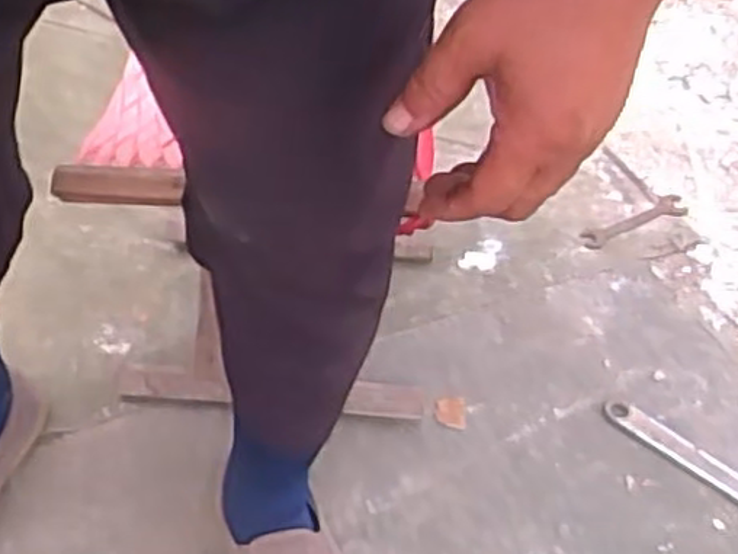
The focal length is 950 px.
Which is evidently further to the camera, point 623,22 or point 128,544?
point 128,544

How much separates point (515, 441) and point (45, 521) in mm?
452

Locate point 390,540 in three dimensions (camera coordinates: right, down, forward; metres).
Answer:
(0.020, 0.239, 0.878)

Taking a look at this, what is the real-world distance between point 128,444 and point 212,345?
0.125 metres

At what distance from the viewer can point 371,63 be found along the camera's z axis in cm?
50.9

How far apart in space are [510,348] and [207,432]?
1.103ft

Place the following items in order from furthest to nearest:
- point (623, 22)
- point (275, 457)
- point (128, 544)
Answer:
point (128, 544)
point (275, 457)
point (623, 22)

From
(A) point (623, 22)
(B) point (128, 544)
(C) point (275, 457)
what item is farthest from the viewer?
(B) point (128, 544)

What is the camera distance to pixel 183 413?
0.957 meters

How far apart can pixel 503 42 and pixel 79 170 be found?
484 millimetres

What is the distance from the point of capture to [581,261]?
1.125 metres

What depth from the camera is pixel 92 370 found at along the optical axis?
0.998m

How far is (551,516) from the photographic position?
0.894 metres

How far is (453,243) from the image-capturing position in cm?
111.4

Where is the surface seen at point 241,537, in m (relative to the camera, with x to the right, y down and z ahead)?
(-0.106, 0.217, 0.806)

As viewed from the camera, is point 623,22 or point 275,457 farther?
point 275,457

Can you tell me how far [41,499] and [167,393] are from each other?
0.150 m

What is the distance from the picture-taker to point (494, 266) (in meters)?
1.104

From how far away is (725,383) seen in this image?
3.249 ft

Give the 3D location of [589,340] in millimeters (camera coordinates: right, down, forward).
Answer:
(241, 69, 1040)

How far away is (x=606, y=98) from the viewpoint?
0.413m

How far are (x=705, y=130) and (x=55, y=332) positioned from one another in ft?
2.973
